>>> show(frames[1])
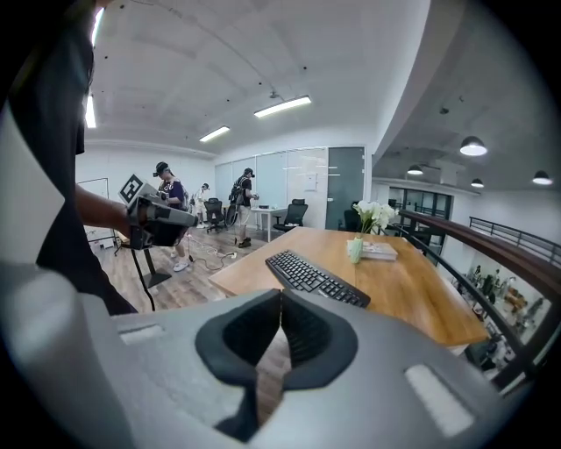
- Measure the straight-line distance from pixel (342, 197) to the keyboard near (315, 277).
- ~10.2 feet
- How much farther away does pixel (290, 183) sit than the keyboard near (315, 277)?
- ~10.4 feet
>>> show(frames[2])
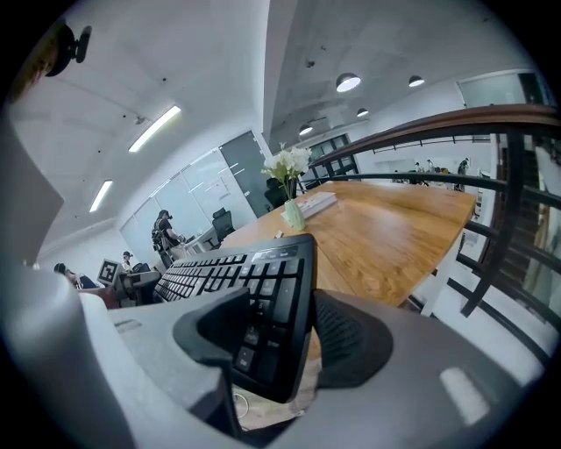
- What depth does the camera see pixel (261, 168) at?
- ~10.1 feet
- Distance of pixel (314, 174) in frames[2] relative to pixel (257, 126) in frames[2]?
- ~14.5 feet
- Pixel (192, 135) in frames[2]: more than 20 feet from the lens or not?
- nope
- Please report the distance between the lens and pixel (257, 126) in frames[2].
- ~9.0 feet
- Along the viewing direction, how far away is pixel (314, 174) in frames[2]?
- ~21.4 feet
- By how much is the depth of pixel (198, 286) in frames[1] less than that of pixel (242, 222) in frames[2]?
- 6.1 feet
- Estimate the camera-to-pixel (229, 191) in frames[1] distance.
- ~15.4 feet
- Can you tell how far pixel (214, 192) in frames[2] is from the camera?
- ~9.9 feet
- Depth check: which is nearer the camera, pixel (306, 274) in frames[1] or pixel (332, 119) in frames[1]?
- pixel (306, 274) in frames[1]
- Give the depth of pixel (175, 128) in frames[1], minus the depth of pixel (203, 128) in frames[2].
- 1.8 feet
